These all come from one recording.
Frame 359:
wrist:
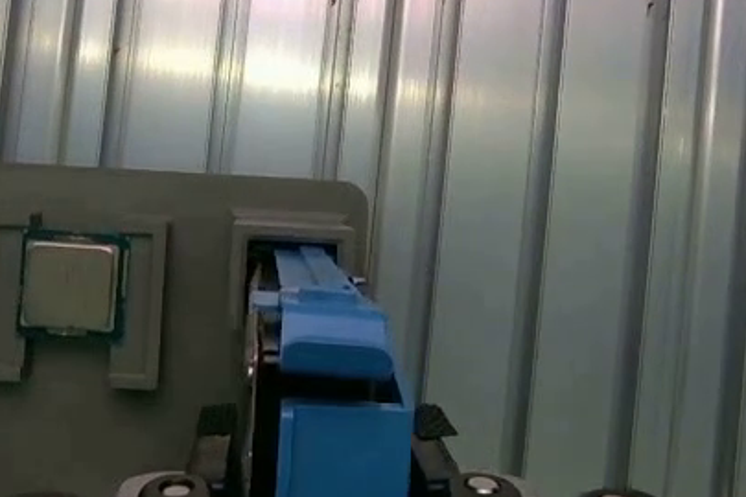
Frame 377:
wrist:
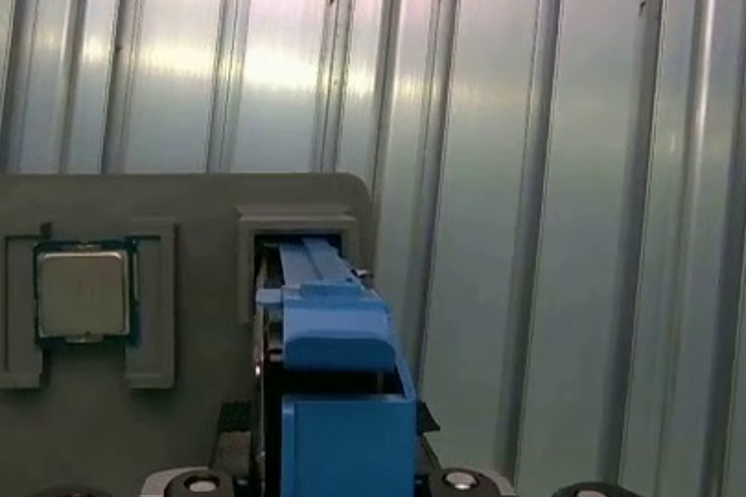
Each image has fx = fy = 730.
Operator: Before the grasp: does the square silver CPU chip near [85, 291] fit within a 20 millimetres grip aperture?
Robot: no
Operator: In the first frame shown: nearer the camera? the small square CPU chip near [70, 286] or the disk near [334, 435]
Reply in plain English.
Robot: The closer one is the disk.
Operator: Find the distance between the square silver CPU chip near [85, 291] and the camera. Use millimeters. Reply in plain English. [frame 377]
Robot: The square silver CPU chip near [85, 291] sits about 257 millimetres away.
